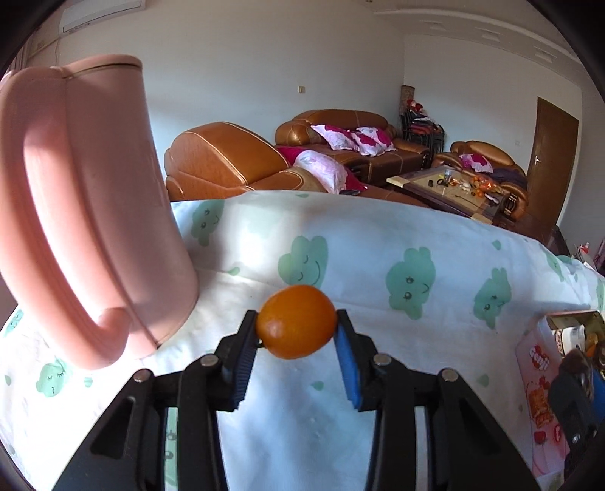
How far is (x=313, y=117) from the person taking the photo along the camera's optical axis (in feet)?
7.279

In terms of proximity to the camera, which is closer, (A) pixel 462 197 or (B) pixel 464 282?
(B) pixel 464 282

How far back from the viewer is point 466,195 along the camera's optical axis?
1.331 m

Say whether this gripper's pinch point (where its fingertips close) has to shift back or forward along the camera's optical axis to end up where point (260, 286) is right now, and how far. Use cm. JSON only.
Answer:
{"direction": "forward", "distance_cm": 7.8}

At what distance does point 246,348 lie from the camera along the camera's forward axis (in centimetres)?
8.7

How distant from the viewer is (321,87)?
2292mm

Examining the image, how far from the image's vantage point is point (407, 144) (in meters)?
2.821

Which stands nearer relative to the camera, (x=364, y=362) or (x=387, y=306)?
(x=364, y=362)

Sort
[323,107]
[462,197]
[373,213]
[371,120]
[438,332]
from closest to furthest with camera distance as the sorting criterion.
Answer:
[438,332], [373,213], [462,197], [323,107], [371,120]

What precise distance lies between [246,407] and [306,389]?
4.1 cm

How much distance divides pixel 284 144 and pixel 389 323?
2390mm

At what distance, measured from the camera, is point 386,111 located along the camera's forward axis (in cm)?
318.0

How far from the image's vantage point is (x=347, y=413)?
121mm

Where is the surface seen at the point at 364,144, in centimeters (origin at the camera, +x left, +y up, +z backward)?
(-74.4, 122.6, -219.9)

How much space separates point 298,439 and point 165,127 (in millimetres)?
2218

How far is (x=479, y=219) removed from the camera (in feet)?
3.438

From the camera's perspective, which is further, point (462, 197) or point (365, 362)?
point (462, 197)

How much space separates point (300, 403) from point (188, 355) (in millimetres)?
90

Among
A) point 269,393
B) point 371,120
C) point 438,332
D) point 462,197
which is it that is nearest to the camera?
point 269,393

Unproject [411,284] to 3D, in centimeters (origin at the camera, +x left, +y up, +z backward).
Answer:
(-10.2, -2.3, -18.6)

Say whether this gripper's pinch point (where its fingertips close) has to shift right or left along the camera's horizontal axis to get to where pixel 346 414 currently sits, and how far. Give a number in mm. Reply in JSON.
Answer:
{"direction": "right", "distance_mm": 33}

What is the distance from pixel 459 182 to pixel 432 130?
2.181 metres

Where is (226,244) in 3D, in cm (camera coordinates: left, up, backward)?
(7.0, 1.4, -22.7)

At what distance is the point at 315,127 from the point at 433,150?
2.336 m

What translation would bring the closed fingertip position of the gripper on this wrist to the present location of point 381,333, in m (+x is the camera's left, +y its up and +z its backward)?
(-0.068, -0.025, -0.037)

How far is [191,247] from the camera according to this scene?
239mm

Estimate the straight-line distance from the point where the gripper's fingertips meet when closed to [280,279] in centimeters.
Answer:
8.5
